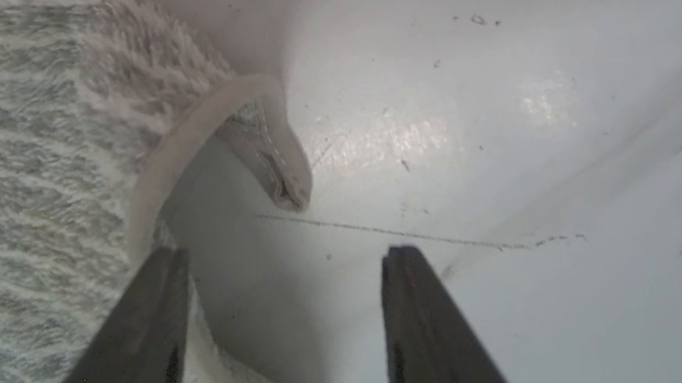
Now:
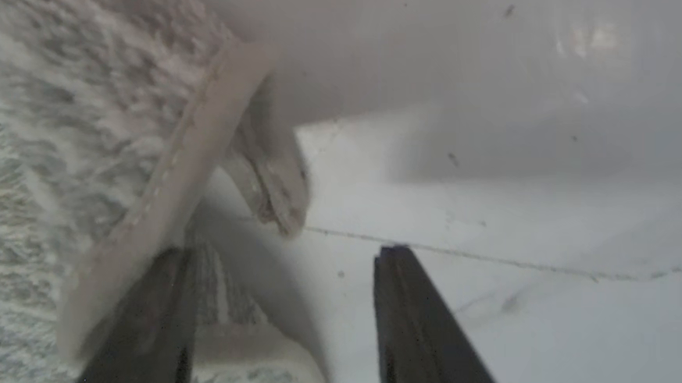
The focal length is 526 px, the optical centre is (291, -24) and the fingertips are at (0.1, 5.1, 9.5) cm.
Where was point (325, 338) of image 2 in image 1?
[315, 310]
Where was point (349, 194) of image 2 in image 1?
[335, 193]
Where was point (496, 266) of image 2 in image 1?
[436, 243]
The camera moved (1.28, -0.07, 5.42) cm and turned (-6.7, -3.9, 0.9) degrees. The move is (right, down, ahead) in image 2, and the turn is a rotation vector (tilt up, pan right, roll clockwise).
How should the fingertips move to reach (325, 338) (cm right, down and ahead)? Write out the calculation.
Same point in image 1: (315, 310)
Lens distortion: small
With the camera's turn undone = (315, 310) rotated by (6.7, 3.9, -0.9) degrees = (353, 230)
Shift in y = 230 − 338 = -108 px
Pixels from centre = 230 − (-24) = 254 px
Depth = (focal length × move down − pixels from centre × move ahead) ÷ shift = (526 × (-0.07) − 254 × 5.42) ÷ (-108) = (-36.82 − 1376.68) ÷ (-108) = -1413.5 ÷ (-108) = 13.1 cm
Right of the camera ≈ 0.9 cm
Down from the camera ≈ 8.4 cm
From the fingertips = (right, down, depth) − fingertips = (0.9, 8.4, 13.1) − (0.1, 5.1, 9.5) = (0.8, 3.3, 3.6) cm
Would the fingertips close on that exact spot? no
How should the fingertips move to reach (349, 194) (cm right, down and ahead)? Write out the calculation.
Same point in image 1: (335, 193)
Lens distortion: small
With the camera's turn undone = (335, 193) rotated by (6.7, 3.9, -0.9) degrees = (372, 124)
Shift in y = 124 − 194 = -70 px
Pixels from centre = 124 − (-24) = 148 px
Depth = (focal length × move down − pixels from centre × move ahead) ÷ shift = (526 × (-0.07) − 148 × 5.42) ÷ (-70) = (-36.82 − 802.16) ÷ (-70) = -838.98 ÷ (-70) = 12.0 cm
Right of the camera ≈ 1.3 cm
Down from the camera ≈ 4.6 cm
From the fingertips = (right, down, depth) − fingertips = (1.3, 4.6, 12.0) − (0.1, 5.1, 9.5) = (1.2, -0.5, 2.5) cm
Would the fingertips close on that exact spot? no
